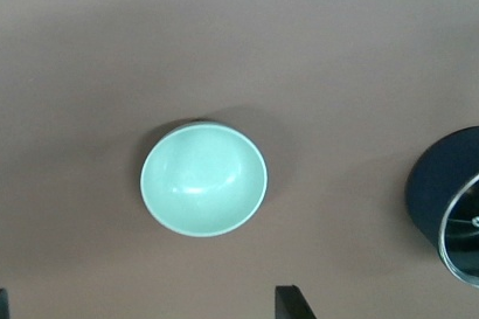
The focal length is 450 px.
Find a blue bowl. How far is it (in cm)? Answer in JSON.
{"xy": [202, 184], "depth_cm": 54.0}
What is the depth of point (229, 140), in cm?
51.4
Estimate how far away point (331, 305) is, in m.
0.614
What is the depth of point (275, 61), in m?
0.488
